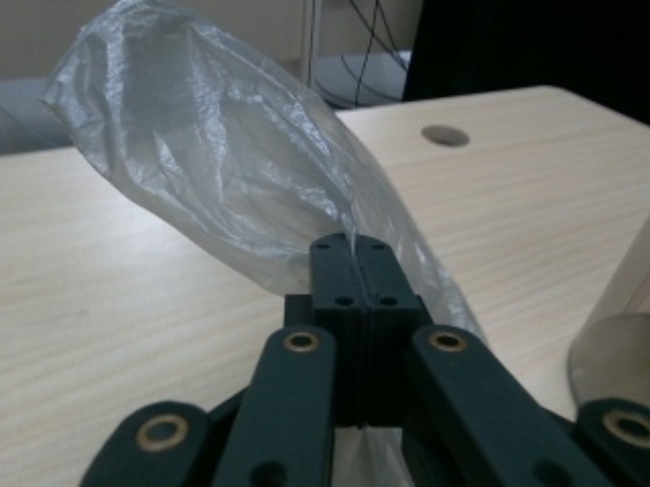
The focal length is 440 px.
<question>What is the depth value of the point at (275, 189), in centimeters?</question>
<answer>12.4 cm.</answer>
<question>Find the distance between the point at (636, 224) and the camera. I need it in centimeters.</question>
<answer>35.6 cm.</answer>
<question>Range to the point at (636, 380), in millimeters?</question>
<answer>194 mm.</answer>
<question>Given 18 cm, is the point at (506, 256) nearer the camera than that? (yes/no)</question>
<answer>No.</answer>
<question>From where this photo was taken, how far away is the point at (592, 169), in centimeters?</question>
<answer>42.2 cm.</answer>
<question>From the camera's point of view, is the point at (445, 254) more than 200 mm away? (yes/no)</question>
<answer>Yes.</answer>
